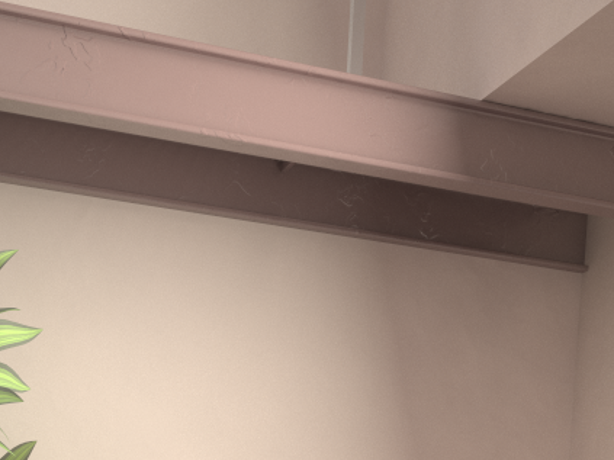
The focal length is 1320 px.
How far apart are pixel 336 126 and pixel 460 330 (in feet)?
3.30

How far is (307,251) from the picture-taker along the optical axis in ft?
13.4

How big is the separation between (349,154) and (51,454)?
1.20 metres

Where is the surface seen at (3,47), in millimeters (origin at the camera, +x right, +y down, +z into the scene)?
(-657, -371, 3244)

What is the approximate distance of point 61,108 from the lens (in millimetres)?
3219

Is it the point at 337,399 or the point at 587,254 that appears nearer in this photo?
the point at 337,399

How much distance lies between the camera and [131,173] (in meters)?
3.98

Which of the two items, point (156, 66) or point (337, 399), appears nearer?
point (156, 66)

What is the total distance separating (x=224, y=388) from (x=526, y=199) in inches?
41.0

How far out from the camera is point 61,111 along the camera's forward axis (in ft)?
10.6

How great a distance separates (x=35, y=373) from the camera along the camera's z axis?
380 centimetres

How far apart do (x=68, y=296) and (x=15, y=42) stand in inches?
33.3

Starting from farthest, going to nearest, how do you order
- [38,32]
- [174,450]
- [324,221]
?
[324,221], [174,450], [38,32]

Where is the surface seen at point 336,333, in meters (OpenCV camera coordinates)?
(0.08, 0.30, 4.07)

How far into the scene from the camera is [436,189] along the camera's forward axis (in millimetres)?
4230

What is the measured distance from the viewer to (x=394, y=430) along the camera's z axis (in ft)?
13.3

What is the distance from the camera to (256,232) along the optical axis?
406 cm

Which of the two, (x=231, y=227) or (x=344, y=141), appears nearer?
(x=344, y=141)

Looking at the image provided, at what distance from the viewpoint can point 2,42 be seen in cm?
324

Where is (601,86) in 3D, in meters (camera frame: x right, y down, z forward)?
(0.71, -0.34, 3.35)

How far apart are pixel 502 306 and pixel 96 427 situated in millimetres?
1321

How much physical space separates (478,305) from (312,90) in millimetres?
1081

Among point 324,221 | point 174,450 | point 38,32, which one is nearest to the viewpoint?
point 38,32
